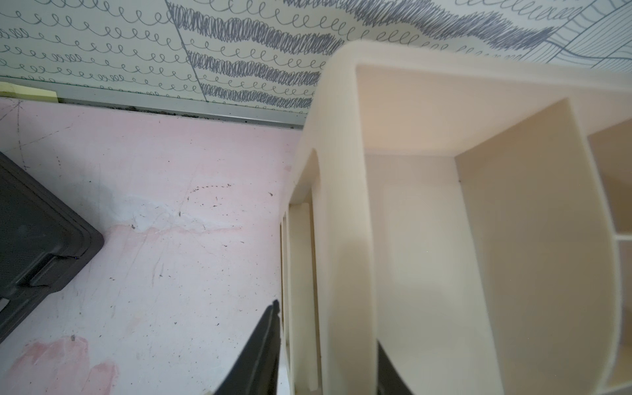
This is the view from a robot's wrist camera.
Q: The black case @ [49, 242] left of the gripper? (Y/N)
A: Y.
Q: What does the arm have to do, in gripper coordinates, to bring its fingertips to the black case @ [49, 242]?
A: Left 259 millimetres, down 52 millimetres, forward 112 millimetres.
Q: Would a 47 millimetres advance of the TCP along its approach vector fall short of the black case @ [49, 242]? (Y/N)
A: Y.
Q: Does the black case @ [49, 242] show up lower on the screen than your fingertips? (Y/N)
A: N.
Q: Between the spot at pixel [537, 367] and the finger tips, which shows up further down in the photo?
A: The spot at pixel [537, 367].
